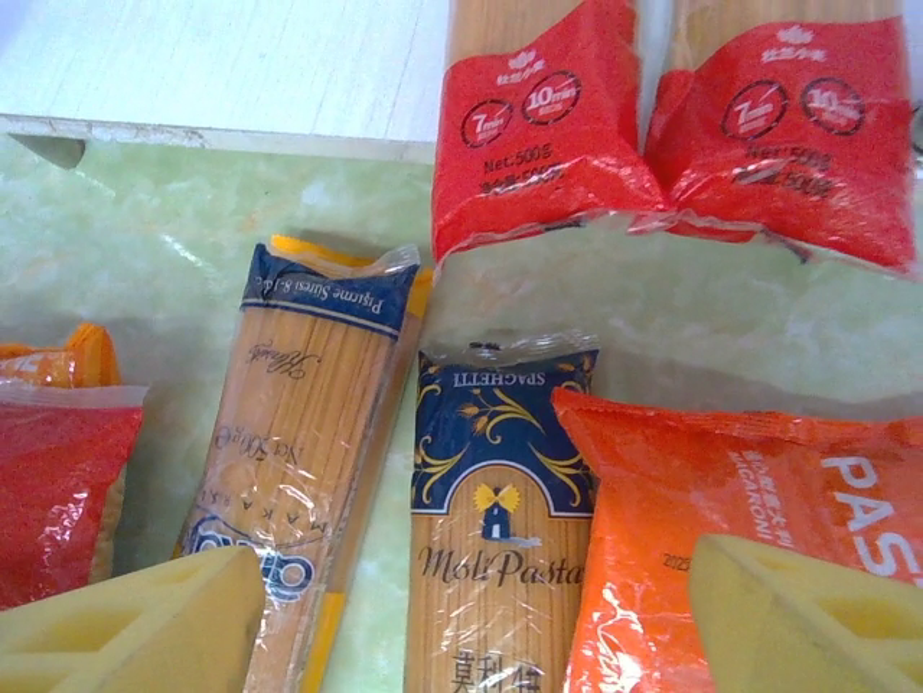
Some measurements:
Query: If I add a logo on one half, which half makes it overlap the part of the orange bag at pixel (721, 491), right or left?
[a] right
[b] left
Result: [a]
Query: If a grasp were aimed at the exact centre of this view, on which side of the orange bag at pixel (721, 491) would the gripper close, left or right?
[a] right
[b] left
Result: [b]
